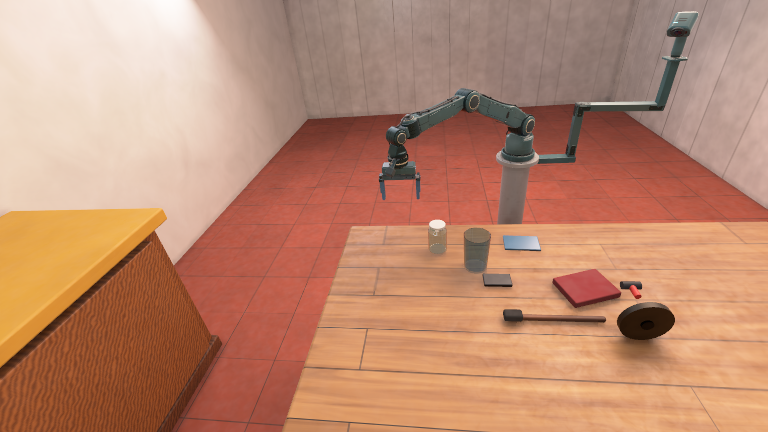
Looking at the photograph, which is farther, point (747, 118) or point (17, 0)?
point (747, 118)

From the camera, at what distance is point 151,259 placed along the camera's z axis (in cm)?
146.9

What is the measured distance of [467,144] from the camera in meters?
4.063

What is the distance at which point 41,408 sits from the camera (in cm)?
105.5

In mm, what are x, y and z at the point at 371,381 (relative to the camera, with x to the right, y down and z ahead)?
(-31, 408, 876)

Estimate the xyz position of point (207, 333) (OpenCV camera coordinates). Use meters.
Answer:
(-0.938, 0.625, 1.888)

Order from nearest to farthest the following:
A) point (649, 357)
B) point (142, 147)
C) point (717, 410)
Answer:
point (717, 410), point (649, 357), point (142, 147)

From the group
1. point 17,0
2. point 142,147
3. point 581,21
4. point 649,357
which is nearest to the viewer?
point 649,357

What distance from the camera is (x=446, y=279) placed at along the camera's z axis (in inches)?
45.32

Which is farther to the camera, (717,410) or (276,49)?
(276,49)

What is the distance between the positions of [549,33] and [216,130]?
4.126m

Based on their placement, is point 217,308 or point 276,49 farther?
point 276,49

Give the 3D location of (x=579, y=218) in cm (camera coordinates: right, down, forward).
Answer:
(147.1, 1.9, 267.3)

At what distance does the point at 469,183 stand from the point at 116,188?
2.677 metres

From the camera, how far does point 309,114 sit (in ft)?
17.839

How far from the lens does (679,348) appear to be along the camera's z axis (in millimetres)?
874

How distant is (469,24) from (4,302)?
16.199ft

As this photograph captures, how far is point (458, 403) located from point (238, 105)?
3539mm

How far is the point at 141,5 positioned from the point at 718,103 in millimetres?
4506

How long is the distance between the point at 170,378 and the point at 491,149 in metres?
3.456

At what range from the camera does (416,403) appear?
2.690 ft

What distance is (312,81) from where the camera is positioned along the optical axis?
5.160 m

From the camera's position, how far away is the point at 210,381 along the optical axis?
180.1 centimetres
